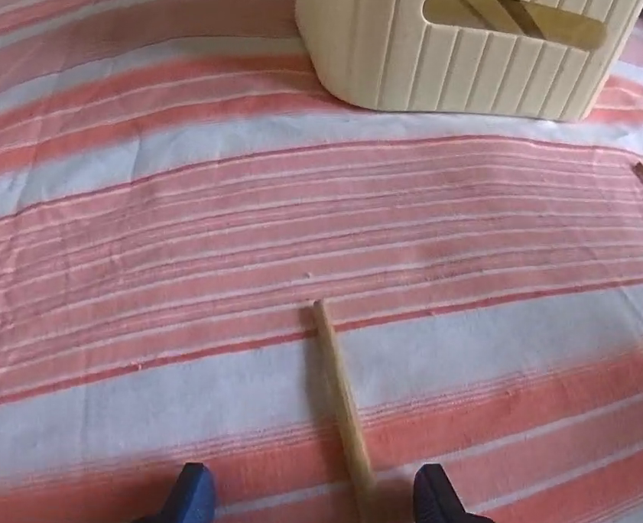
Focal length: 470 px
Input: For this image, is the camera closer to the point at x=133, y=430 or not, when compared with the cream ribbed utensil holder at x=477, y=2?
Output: yes
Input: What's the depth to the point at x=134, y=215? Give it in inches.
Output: I'd estimate 6.4in.
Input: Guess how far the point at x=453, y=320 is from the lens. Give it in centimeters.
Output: It's 14.8cm away.
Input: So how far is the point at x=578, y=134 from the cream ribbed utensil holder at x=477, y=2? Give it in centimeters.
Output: Estimated: 9.9cm.
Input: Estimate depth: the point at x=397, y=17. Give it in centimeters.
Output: 17.3cm, roughly.
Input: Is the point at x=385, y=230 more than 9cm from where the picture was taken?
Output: yes
